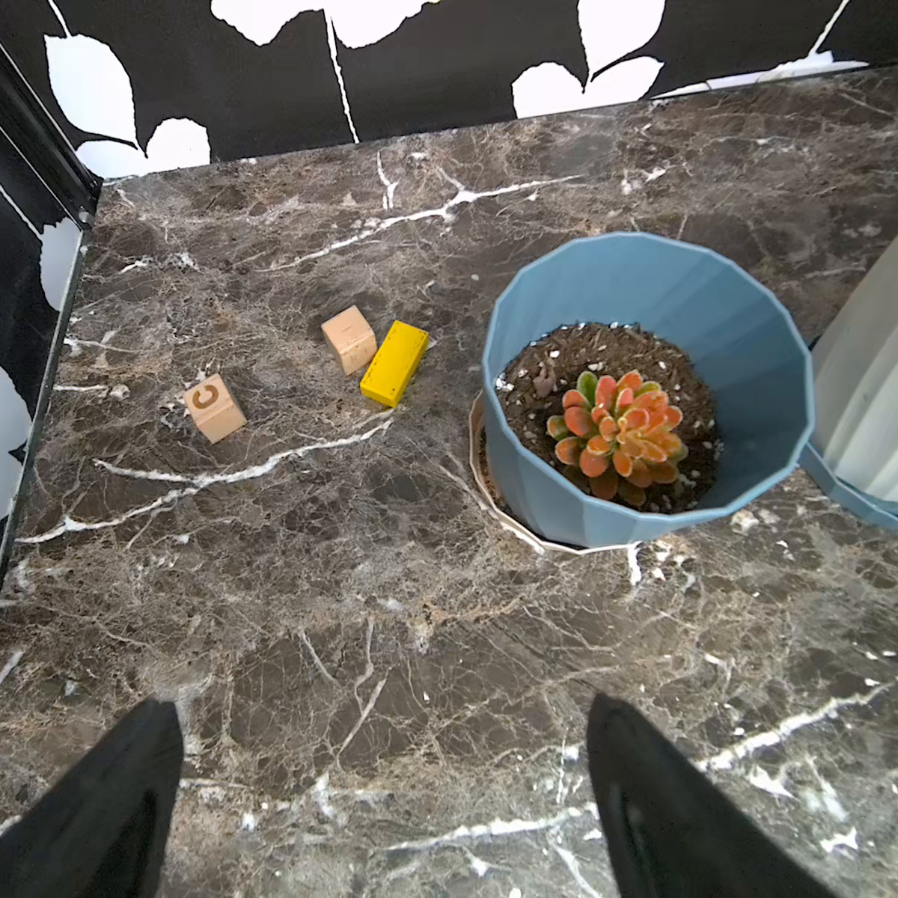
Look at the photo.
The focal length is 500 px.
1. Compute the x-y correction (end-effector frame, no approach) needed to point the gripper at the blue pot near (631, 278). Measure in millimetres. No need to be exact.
Roughly 133 mm right and 37 mm up.
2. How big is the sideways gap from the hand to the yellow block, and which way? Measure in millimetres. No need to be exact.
Close to 18 mm right.
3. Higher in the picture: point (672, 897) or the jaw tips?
The jaw tips are higher in the picture.
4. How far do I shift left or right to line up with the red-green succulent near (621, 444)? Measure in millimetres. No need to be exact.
From here, 114 mm right.
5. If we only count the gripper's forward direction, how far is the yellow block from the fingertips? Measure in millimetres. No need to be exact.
298 mm along the approach axis.
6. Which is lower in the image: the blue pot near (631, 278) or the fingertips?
The fingertips are lower in the image.
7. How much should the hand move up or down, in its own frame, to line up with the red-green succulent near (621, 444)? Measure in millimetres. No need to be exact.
It's 24 mm down in the gripper's frame.
